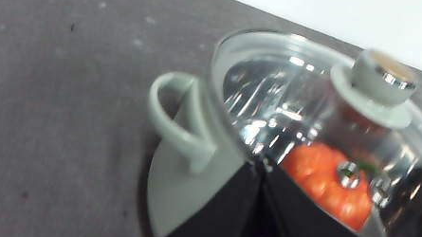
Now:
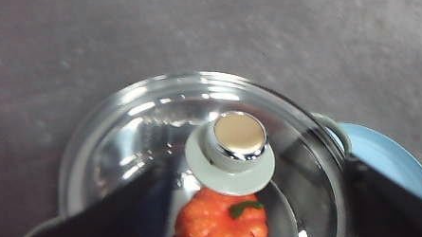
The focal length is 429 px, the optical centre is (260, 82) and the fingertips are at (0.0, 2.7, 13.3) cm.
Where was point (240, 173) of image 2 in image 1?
[376, 106]
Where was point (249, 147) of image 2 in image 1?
[399, 75]
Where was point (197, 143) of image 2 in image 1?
[340, 72]
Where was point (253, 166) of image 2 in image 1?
[392, 105]
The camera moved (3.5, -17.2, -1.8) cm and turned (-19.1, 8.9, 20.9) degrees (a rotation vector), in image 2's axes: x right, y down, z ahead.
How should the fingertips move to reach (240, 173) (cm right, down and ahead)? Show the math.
In image 1: (376, 106)
Lens distortion: small
With the camera's turn undone = (376, 106) rotated by (19.1, -8.9, -20.9) degrees = (286, -68)
Shift in y = -68 - 173 = -241 px
Pixels from centre = -68 - 82 = -150 px
Depth = (focal length * move down - pixels from centre * move ahead) / shift = (429 * (-17.2) - (-150) * (-1.8)) / (-241) = (-7378.8 - 270) / (-241) = -7648.8 / (-241) = 31.7 cm
Right of the camera = (x - centre x) * depth / focal length = (240 - 260) * 31.7 / 429 = -1.5 cm
Down from the camera = (y - centre y) * depth / focal length = (173 - 82) * 31.7 / 429 = 6.7 cm
Offset = (right, down, depth) - fingertips = (-1.5, 6.7, 31.7) - (0.0, 2.7, 13.3) = (-1.5, 4.0, 18.4) cm
Is that point where the fingertips would close? no
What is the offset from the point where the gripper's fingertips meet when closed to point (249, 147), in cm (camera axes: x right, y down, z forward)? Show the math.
In image 1: (399, 75)
Lens distortion: small
With the camera's turn undone = (399, 75) rotated by (19.1, -8.9, -20.9) degrees = (299, -109)
Shift in y = -109 - 147 = -256 px
Pixels from centre = -109 - 82 = -191 px
Depth = (focal length * move down - pixels from centre * move ahead) / shift = (429 * (-17.2) - (-191) * (-1.8)) / (-256) = (-7378.8 - 343.8) / (-256) = -7722.6 / (-256) = 30.2 cm
Right of the camera = (x - centre x) * depth / focal length = (249 - 260) * 30.2 / 429 = -0.8 cm
Down from the camera = (y - centre y) * depth / focal length = (147 - 82) * 30.2 / 429 = 4.6 cm
Offset = (right, down, depth) - fingertips = (-0.8, 4.6, 30.2) - (0.0, 2.7, 13.3) = (-0.8, 1.9, 16.9) cm
Is that point where the fingertips would close? no
